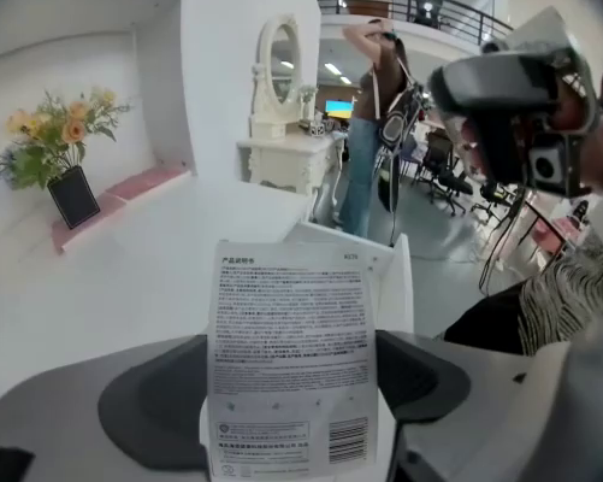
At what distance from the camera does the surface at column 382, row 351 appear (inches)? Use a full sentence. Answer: The distance from the camera to the surface at column 382, row 351 is 3 in.
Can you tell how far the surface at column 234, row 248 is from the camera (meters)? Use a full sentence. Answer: Looking through the camera, the surface at column 234, row 248 is about 0.10 m away.
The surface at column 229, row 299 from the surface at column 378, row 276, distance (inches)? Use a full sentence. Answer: A string stretched from the surface at column 229, row 299 to the surface at column 378, row 276 would measure 16 in.
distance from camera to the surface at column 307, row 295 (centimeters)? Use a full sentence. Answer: Relative to the camera, the surface at column 307, row 295 sits at a depth of 10 cm.
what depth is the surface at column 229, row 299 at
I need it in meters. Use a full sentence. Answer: The range from the camera to the surface at column 229, row 299 is 0.09 m.
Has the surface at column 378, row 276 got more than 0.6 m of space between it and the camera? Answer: No.
